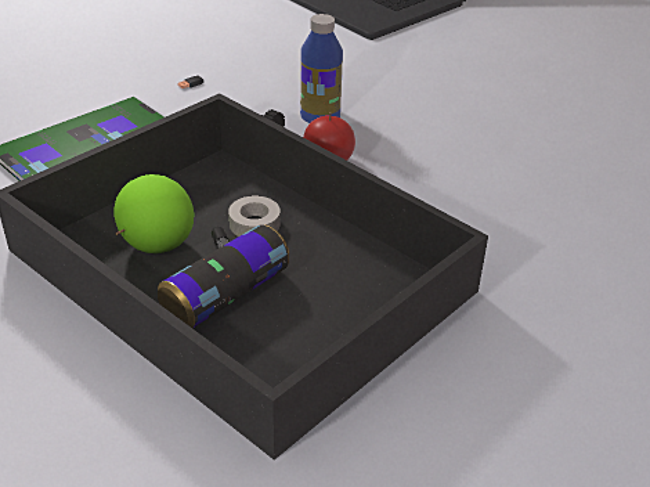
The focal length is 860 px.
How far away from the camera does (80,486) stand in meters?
0.706

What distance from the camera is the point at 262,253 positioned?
867 millimetres

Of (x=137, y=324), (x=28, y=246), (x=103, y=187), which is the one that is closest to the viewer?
(x=137, y=324)

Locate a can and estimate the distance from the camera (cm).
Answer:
(224, 276), 83.8 cm

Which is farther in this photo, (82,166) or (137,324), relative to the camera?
(82,166)

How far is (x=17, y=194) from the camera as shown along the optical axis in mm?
901

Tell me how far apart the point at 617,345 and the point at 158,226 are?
0.477m

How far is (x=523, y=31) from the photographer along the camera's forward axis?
4.647 ft

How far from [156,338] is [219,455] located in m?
0.122

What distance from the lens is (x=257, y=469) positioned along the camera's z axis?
72.0 centimetres

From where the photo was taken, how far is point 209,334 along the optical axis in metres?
0.841

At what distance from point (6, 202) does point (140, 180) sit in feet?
0.431

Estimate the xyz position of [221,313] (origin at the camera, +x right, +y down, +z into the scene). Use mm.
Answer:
(-102, 70, 864)

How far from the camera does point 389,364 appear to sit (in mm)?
816

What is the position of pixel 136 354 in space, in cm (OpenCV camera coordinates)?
(-17.7, 10.5, 82.1)

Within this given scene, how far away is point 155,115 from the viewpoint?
114.3cm

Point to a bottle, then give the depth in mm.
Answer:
(321, 71), 1110 mm

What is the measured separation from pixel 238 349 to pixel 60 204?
276 mm
